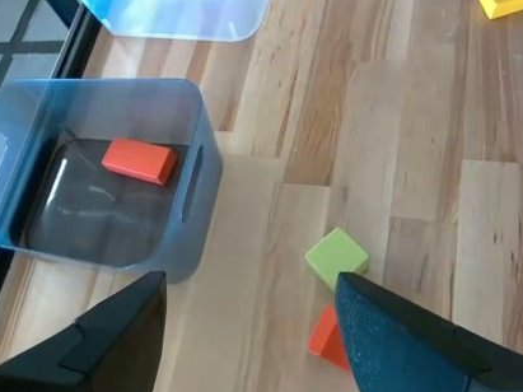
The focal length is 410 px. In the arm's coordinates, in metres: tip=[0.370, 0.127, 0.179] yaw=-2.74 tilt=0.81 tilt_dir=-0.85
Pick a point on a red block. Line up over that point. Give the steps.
Red block: pixel (327, 335)
Where the gripper would land: (320, 353)
Error right in the image ~ 0.006 m
Error up in the image ~ 0.011 m
Image right, in the arm's axes = (cos(yaw), sin(yaw)) = (cos(-2.74), sin(-2.74)) = (-0.920, -0.391)
Image up, in the arm's axes = (-sin(yaw), cos(yaw)) = (0.391, -0.920)
Move = error right * image right + error up * image up = 0.006 * (-0.920, -0.391) + 0.011 * (0.391, -0.920) = (-0.001, -0.012) m
Target = tip + move = (0.370, 0.127) + (-0.001, -0.012) = (0.369, 0.115) m
Length of the move = sqrt((-0.001)**2 + (-0.012)**2) = 0.012 m
Lined up already (within 0.02 m)? 0.012 < 0.02, so yes
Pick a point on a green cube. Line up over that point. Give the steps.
Green cube: pixel (337, 255)
Where the gripper would land: (320, 353)
Error right in the image ~ 0.017 m
Error up in the image ~ 0.061 m
Image right, in the arm's axes = (cos(yaw), sin(yaw)) = (cos(-2.74), sin(-2.74)) = (-0.920, -0.391)
Image up, in the arm's axes = (-sin(yaw), cos(yaw)) = (0.391, -0.920)
Move = error right * image right + error up * image up = 0.017 * (-0.920, -0.391) + 0.061 * (0.391, -0.920) = (0.008, -0.063) m
Target = tip + move = (0.370, 0.127) + (0.008, -0.063) = (0.378, 0.064) m
Length of the move = sqrt(0.008**2 + (-0.063)**2) = 0.064 m
Lined up already (within 0.02 m)? 0.064 >= 0.02, so no
